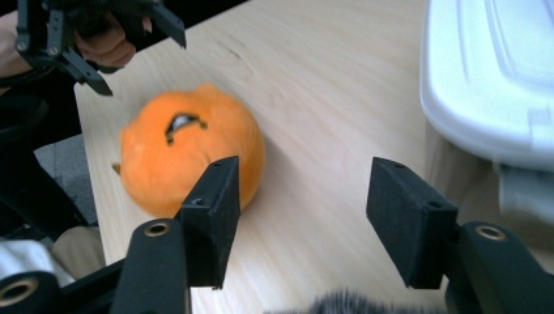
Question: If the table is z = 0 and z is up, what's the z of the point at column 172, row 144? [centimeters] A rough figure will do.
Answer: 10 cm.

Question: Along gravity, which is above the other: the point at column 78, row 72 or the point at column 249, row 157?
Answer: The point at column 78, row 72.

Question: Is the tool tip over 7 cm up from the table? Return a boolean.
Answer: True.

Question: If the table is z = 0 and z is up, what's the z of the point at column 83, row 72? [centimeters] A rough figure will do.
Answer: 14 cm.

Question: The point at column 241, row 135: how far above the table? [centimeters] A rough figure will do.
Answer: 8 cm.

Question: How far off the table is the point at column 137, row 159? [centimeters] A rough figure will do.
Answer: 9 cm.

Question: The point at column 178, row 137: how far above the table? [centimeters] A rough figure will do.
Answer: 10 cm.

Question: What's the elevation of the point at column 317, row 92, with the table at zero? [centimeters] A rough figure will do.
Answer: 0 cm.

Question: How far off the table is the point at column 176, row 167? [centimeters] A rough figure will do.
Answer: 9 cm.

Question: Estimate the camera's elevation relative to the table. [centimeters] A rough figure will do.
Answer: 23 cm.

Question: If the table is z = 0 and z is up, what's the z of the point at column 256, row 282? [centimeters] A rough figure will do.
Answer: 0 cm.

